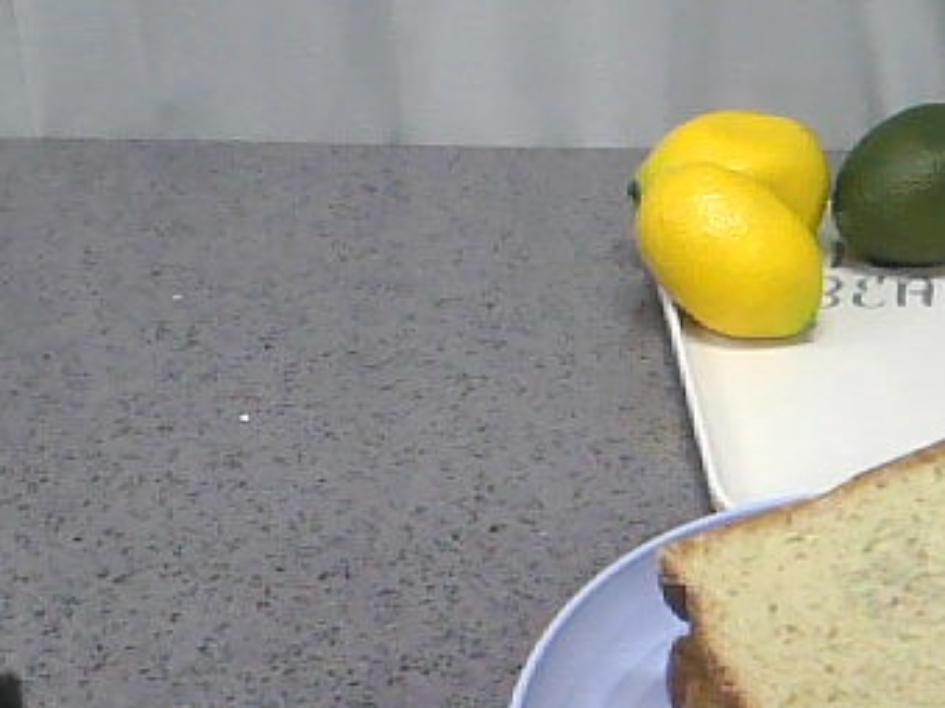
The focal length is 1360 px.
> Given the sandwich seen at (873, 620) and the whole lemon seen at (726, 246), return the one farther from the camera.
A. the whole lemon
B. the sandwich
A.
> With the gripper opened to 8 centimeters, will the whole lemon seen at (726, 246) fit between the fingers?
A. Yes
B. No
A.
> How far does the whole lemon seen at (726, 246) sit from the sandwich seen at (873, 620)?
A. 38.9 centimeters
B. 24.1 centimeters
B.
